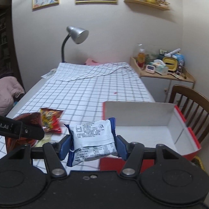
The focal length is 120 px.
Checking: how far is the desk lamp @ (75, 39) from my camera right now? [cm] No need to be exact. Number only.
77

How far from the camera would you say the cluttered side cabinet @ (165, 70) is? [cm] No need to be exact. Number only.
91

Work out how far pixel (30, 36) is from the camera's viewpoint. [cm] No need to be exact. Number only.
93

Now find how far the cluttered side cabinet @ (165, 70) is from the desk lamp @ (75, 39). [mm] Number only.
771

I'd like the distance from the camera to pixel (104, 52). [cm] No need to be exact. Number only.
111

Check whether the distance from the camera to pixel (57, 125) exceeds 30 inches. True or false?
False

